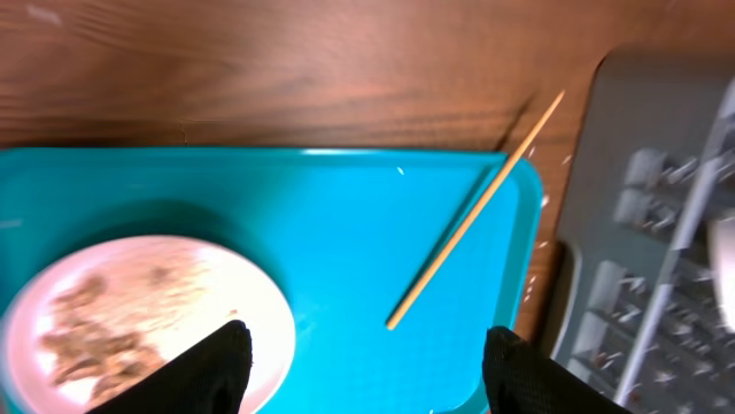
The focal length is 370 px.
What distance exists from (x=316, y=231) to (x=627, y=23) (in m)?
0.308

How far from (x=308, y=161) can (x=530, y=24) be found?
199 mm

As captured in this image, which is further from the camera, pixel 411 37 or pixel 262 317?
pixel 262 317

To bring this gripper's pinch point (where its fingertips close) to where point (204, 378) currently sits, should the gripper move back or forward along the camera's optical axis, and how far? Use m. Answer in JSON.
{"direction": "back", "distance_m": 0.025}

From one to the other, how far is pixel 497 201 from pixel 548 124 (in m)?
0.078

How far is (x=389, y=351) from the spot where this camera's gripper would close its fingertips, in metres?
0.279

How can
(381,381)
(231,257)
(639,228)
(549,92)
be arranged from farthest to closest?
1. (381,381)
2. (549,92)
3. (639,228)
4. (231,257)

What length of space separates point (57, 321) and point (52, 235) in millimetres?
62

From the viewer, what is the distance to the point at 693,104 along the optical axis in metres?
0.248

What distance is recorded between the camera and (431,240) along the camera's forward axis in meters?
0.323

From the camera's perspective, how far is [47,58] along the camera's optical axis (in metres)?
0.211

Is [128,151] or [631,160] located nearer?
[128,151]

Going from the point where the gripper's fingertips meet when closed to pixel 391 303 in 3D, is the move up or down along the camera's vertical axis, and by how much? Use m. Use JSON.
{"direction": "down", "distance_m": 0.051}

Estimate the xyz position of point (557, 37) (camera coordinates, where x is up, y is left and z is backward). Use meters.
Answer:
(0.135, -0.150, -0.293)

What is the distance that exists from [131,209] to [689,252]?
413mm

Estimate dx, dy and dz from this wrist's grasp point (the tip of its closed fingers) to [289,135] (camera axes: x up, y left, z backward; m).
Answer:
(0.085, 0.054, -0.167)

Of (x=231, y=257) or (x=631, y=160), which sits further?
(x=631, y=160)

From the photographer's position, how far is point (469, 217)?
319 mm

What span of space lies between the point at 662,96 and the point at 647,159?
0.046m

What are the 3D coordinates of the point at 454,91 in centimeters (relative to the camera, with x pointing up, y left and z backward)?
(8.9, -6.5, -28.5)

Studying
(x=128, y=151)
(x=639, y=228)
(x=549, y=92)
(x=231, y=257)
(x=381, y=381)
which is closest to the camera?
(x=128, y=151)

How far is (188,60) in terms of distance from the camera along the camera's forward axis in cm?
23.0

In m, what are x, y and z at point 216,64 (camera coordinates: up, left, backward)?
(0.091, 0.097, -0.235)

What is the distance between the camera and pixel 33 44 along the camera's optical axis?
0.207 m

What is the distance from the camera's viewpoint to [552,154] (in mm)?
331

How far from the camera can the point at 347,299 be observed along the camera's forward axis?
0.320 m

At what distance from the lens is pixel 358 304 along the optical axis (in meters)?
0.325
